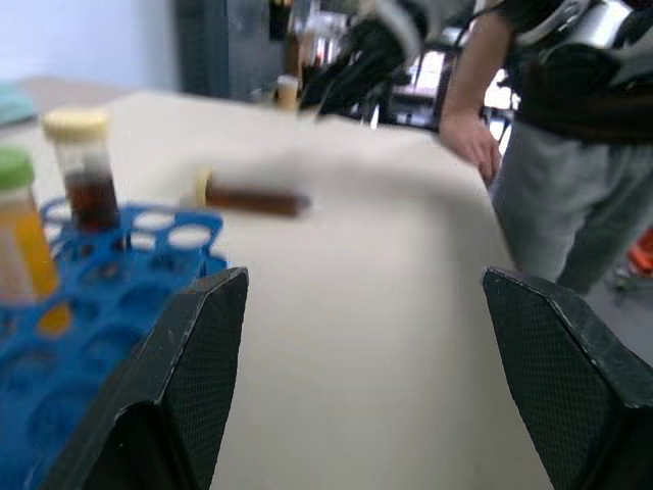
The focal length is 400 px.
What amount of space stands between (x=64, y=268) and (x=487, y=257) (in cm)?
32.8

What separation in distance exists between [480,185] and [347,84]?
0.248m

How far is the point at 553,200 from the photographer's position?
76.2cm

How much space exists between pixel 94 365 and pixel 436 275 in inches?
9.80

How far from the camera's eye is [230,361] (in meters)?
0.087

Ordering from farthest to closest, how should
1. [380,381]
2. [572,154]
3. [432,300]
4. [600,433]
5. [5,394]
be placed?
1. [572,154]
2. [432,300]
3. [380,381]
4. [5,394]
5. [600,433]

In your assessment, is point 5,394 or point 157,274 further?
point 157,274

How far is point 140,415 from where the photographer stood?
0.187 feet

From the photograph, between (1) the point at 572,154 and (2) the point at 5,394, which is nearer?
(2) the point at 5,394

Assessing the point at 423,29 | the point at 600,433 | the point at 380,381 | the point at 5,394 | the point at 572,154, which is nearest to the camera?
the point at 600,433

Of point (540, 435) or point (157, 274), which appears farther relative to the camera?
point (157, 274)

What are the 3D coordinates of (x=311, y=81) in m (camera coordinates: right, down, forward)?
(-0.020, -0.178, 0.433)

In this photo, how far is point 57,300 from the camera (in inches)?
8.39

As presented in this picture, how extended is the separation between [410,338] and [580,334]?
0.674 feet

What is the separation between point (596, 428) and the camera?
6.1cm

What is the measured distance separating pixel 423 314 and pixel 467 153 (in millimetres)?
460

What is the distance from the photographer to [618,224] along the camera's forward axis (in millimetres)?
806

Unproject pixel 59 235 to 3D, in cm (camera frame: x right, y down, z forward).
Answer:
(-17.7, -0.8, 26.3)

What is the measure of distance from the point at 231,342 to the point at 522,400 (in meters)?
0.062

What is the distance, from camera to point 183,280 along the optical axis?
235 mm

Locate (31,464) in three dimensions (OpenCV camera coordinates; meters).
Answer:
(-0.105, 0.077, 0.141)

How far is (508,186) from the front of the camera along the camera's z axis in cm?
79.9

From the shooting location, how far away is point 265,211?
1.301 feet
